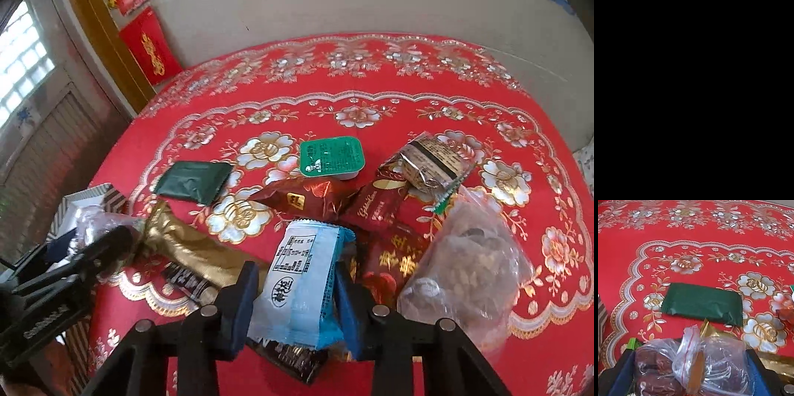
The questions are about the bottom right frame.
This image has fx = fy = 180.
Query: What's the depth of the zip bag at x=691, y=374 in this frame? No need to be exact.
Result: ~9cm
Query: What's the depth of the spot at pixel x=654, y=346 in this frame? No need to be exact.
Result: ~10cm
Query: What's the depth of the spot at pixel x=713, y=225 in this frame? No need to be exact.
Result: ~36cm
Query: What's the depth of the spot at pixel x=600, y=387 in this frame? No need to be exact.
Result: ~7cm
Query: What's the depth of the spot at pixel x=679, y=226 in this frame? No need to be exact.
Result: ~35cm
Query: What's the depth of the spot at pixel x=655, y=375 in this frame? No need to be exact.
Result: ~9cm
